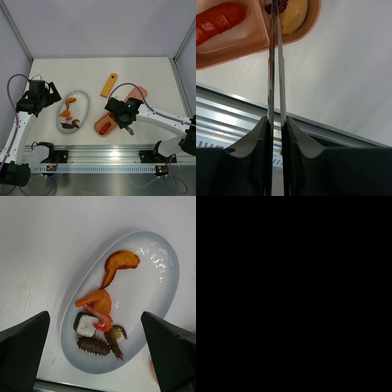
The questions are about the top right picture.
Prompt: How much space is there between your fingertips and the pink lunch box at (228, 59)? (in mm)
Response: 98 mm.

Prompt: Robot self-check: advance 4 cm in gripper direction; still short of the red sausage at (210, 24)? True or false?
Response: True.

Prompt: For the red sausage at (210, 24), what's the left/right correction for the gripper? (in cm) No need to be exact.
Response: Left 7 cm.

